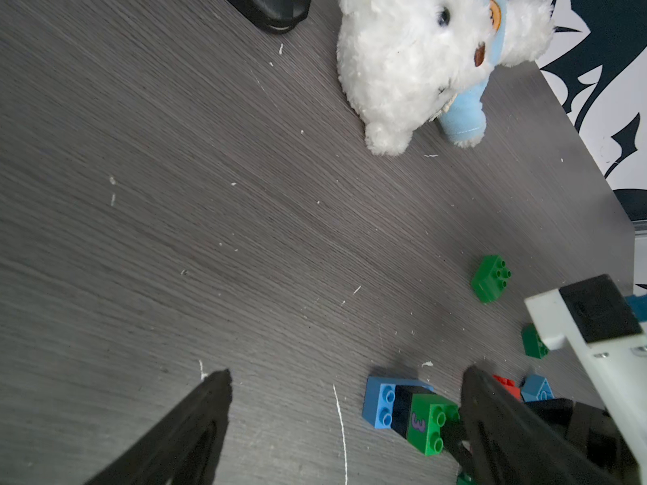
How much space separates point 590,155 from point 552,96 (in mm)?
179

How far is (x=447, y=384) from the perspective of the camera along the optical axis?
0.927 feet

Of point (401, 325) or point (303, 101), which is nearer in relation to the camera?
point (303, 101)

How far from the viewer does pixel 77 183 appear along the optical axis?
165 mm

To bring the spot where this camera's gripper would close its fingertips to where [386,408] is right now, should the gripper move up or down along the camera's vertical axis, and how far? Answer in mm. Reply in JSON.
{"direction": "down", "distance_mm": 79}

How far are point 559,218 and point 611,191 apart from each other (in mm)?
307

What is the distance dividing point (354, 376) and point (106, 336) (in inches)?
6.87

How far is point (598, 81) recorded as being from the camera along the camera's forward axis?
46.2 centimetres

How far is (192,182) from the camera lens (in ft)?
0.625

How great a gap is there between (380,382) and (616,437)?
142 millimetres

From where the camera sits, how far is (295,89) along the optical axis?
0.231 m

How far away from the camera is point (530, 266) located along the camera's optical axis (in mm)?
381

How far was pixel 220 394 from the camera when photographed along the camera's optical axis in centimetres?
10.1

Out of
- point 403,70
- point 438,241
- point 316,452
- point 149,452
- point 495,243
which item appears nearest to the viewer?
point 149,452

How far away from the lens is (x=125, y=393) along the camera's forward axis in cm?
16.7

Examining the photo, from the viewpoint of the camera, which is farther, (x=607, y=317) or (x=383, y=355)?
(x=383, y=355)

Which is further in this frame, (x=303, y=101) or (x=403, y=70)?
(x=303, y=101)

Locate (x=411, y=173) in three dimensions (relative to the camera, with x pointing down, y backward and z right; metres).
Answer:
(-0.070, -0.285, 0.096)

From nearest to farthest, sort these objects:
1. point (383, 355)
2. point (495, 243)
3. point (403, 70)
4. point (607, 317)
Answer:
point (607, 317) → point (403, 70) → point (383, 355) → point (495, 243)

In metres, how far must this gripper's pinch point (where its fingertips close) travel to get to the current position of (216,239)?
0.137

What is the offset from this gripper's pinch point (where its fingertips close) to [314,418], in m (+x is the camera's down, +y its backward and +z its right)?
(0.080, -0.119, -0.014)

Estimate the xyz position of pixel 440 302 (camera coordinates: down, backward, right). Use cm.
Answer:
(6.1, -28.9, 12.9)

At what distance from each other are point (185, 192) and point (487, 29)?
0.240 meters

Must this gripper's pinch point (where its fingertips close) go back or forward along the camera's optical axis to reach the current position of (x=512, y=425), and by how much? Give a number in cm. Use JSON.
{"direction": "back", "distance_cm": 3.2}

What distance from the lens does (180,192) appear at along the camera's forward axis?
0.187m

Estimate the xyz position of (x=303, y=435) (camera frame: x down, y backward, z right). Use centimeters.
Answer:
(13.6, -21.1, -1.4)

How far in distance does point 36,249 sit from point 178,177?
0.255 ft
